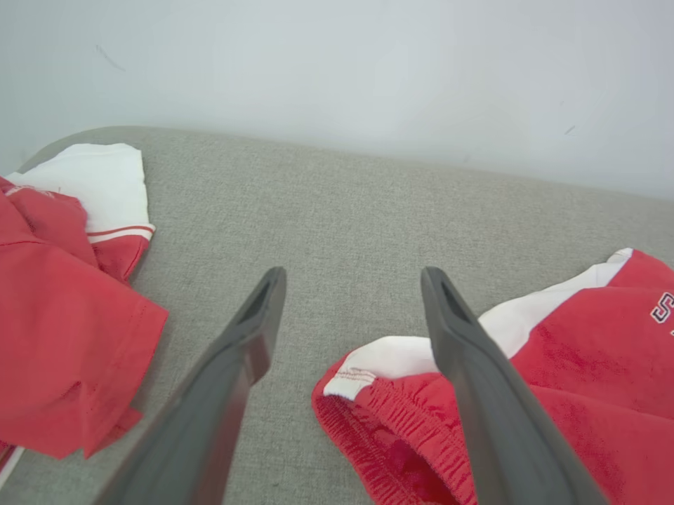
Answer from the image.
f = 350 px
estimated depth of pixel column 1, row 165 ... 51.3 centimetres
